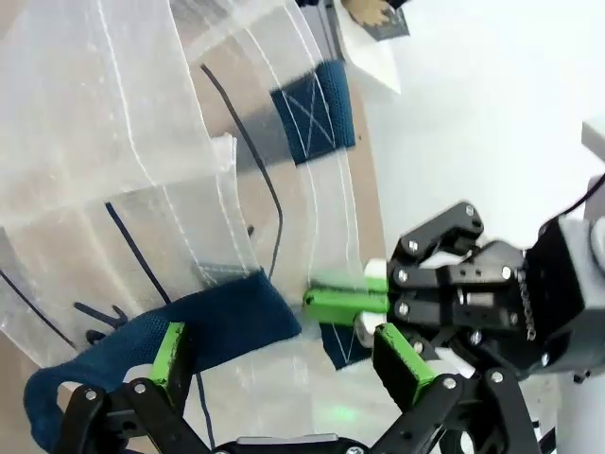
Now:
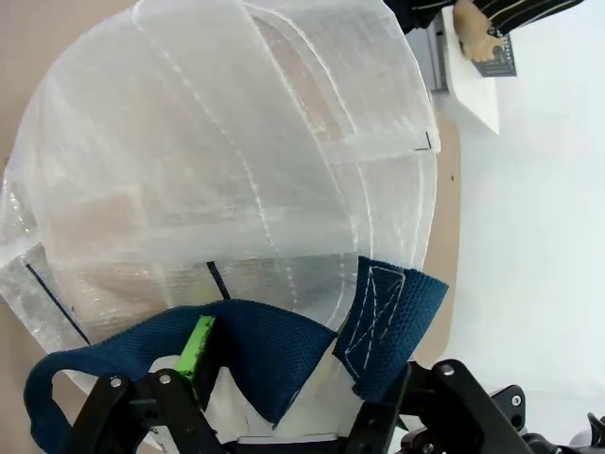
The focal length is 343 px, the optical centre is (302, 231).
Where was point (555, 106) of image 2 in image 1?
[452, 58]
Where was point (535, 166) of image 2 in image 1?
[441, 117]
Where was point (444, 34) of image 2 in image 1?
[333, 6]
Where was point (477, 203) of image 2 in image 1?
[392, 162]
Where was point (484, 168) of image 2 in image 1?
[392, 128]
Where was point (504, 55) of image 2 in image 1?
[395, 17]
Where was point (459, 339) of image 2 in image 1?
hidden
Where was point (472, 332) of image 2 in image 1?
hidden
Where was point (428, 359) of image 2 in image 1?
hidden
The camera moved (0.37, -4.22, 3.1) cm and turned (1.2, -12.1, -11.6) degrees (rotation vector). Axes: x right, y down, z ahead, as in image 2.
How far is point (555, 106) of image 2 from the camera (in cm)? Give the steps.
Match in image 1: (452, 58)
Lens distortion: too large to triangulate
Depth by eye ≈ 101.4 cm
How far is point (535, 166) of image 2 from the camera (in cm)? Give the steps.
Match in image 1: (441, 117)
Lens distortion: too large to triangulate
Depth by eye ≈ 110.9 cm
